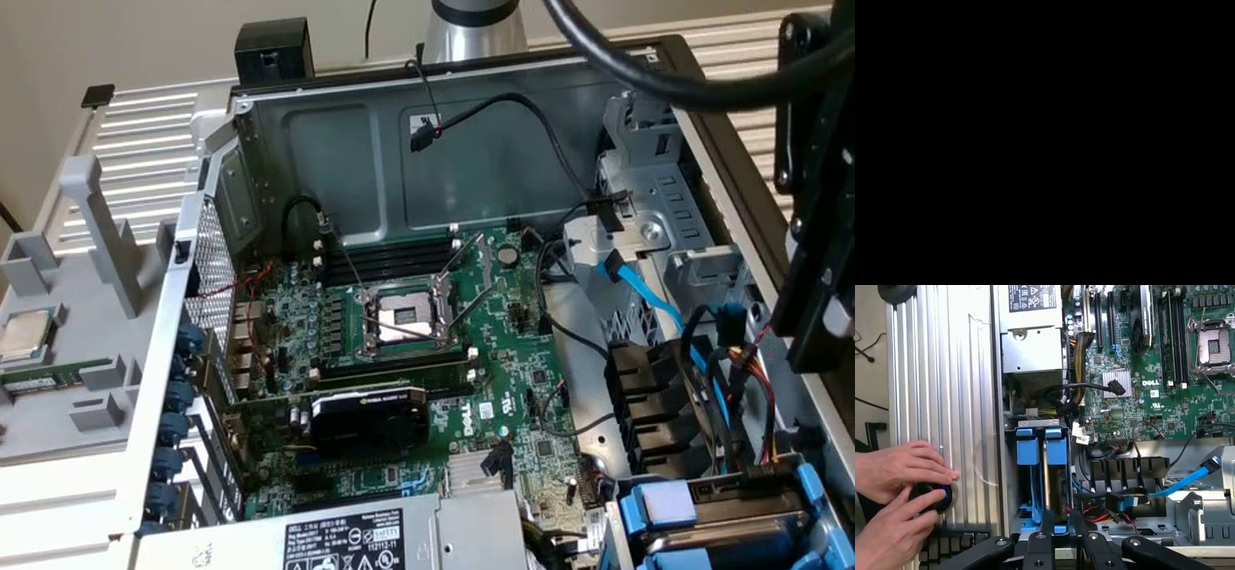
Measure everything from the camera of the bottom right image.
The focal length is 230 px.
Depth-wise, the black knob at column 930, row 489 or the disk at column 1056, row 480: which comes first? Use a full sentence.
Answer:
Looking at the black knob at column 930, row 489 and the disk at column 1056, row 480, the camera sits closer to the disk.
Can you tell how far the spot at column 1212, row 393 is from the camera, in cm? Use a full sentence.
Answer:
In camera coordinates, the spot at column 1212, row 393 has a depth of 36.8 cm.
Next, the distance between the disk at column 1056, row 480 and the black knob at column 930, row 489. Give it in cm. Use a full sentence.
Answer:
A string stretched from the disk at column 1056, row 480 to the black knob at column 930, row 489 would measure 23.5 cm.
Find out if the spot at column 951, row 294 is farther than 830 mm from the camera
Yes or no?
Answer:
No.
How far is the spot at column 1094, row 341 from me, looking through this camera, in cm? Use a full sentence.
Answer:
The distance between the lens and the spot at column 1094, row 341 is 38.5 cm.
